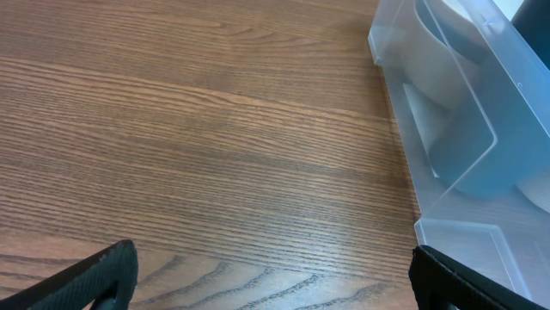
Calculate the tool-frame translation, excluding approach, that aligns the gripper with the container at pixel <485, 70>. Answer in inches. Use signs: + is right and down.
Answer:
[4.8, -1.8]
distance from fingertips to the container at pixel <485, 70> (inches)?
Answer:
6.4
